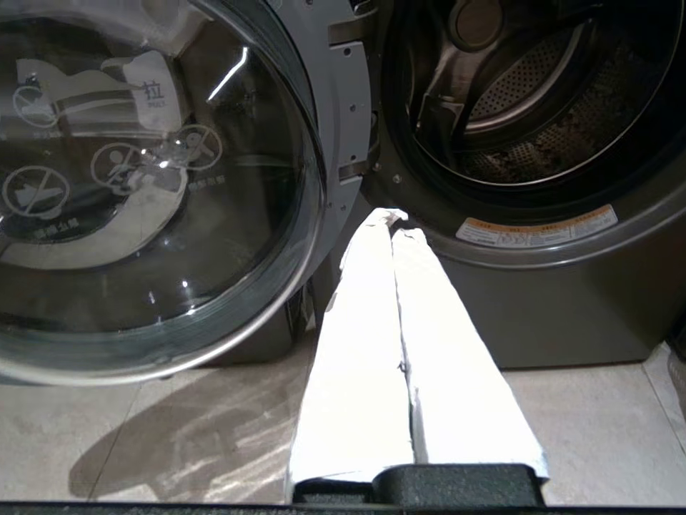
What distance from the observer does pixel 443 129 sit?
111.2 centimetres

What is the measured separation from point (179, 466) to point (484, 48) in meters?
1.04

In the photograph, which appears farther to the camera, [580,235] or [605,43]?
[605,43]

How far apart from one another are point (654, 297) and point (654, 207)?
0.601 ft

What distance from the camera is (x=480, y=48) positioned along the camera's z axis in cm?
102.4

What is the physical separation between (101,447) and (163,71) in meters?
0.67

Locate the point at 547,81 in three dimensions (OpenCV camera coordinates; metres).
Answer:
(0.468, -0.404, 1.062)

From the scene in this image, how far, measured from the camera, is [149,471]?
798 mm

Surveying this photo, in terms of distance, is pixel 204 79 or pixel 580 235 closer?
pixel 204 79

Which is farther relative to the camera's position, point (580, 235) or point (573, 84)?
point (573, 84)

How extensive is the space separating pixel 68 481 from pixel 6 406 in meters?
0.24

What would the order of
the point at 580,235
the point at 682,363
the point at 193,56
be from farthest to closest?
the point at 682,363, the point at 580,235, the point at 193,56

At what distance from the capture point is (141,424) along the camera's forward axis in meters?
0.86

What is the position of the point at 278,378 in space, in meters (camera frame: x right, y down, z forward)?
(-0.130, 0.237, 0.922)

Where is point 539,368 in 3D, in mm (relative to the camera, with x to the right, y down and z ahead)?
(377, 212, 891)

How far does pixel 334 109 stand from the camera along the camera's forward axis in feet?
1.65

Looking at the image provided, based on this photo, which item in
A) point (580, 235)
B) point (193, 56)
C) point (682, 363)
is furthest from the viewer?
point (682, 363)

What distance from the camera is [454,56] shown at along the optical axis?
41.12 inches

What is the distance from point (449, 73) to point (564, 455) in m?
0.82

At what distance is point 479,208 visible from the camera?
699mm

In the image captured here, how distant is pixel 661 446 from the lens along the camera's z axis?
781 millimetres

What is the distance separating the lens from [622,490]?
73.4cm

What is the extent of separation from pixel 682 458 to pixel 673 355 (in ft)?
0.73
